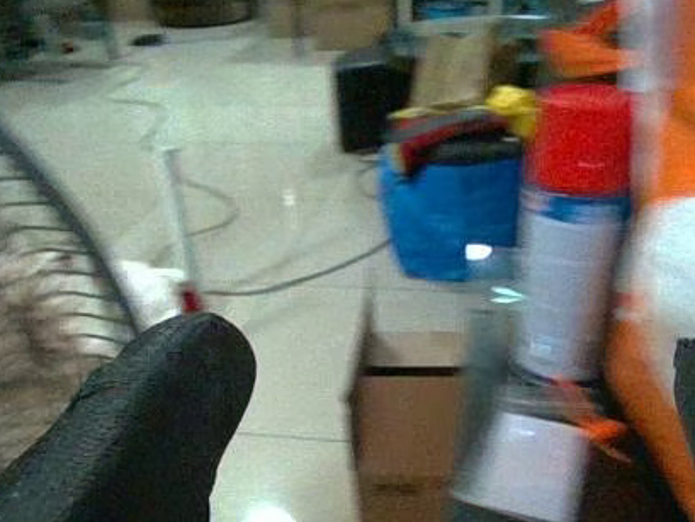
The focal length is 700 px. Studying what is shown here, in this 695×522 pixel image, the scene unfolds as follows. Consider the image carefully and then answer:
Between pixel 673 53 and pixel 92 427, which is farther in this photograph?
pixel 673 53

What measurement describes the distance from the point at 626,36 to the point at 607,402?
233 millimetres

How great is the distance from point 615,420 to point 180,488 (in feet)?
1.28

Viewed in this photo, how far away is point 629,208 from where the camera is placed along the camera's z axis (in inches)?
15.00

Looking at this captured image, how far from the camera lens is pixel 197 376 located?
8.7cm

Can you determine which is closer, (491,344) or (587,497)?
(587,497)

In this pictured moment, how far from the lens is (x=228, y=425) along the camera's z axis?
0.311ft

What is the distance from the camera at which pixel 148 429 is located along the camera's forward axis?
0.07 metres

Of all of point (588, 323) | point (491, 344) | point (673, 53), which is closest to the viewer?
point (673, 53)

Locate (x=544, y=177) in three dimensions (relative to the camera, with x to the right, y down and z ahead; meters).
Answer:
(0.114, -0.047, 0.391)

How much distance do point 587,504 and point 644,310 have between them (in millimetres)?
124

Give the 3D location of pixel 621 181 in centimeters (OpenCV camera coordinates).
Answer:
(15.2, -4.4, 37.5)

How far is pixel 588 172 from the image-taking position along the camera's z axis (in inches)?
14.83

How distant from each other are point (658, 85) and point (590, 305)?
0.515 ft

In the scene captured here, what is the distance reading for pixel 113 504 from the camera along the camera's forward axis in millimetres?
65

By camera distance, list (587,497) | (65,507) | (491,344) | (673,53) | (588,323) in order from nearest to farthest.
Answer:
1. (65,507)
2. (673,53)
3. (587,497)
4. (588,323)
5. (491,344)

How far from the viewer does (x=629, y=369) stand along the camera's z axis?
35.4 cm

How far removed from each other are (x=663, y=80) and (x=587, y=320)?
0.17 meters

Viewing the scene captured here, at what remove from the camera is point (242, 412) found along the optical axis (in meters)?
0.10

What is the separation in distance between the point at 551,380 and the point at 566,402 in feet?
0.07

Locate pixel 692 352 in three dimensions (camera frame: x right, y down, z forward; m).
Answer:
(0.049, 0.013, 0.093)

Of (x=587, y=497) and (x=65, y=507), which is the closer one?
(x=65, y=507)

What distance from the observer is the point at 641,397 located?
34.4cm
